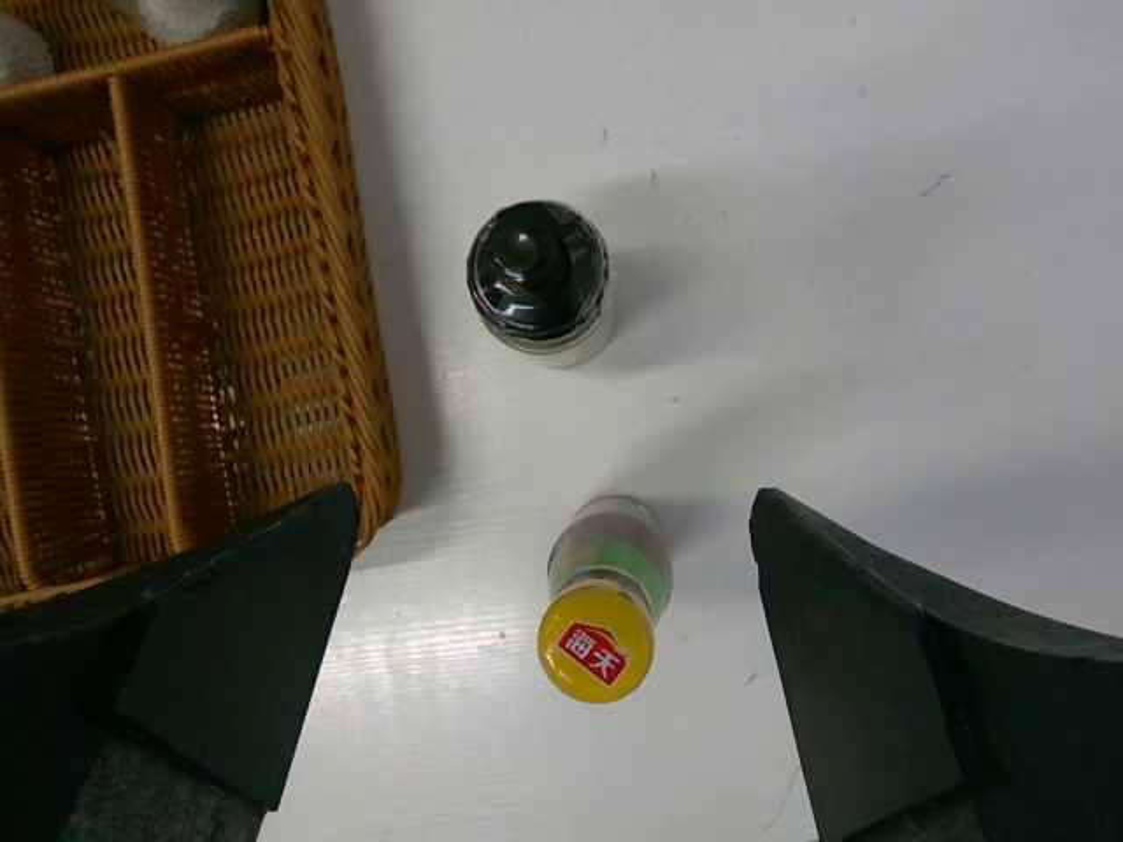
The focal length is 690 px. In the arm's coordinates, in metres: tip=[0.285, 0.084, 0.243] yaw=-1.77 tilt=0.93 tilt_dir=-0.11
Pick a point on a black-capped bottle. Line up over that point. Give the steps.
Black-capped bottle: pixel (537, 278)
Going straight down, the gripper lands at: (621, 471)
Gap right in the image ≈ -0.022 m
Gap up in the image ≈ 0.074 m
Image right, in the arm's axes = (cos(yaw), sin(yaw)) = (cos(-1.77), sin(-1.77)) = (-0.198, -0.980)
Image up, in the arm's axes = (-sin(yaw), cos(yaw)) = (0.980, -0.198)
Move = gap right × image right + gap up × image up = -0.022 × (-0.198, -0.980) + 0.074 × (0.980, -0.198) = (0.077, 0.007) m
Goal = tip + move = (0.285, 0.084) + (0.077, 0.007) = (0.362, 0.091) m
Distance to move = √(0.077² + 0.007²) = 0.077 m
Lined up before moving (within 0.02 m)? 0.077 ≥ 0.02, so no
